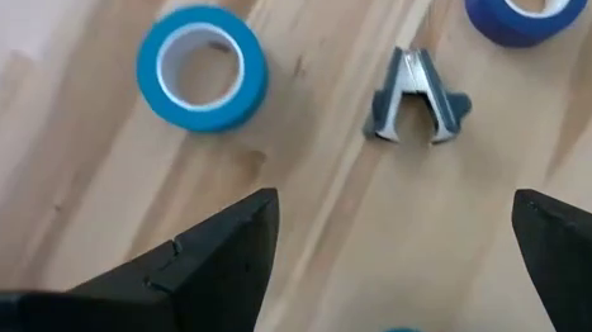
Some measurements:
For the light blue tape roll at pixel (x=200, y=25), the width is 6.1 cm.
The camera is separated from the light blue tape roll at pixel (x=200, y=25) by 20.2 cm.
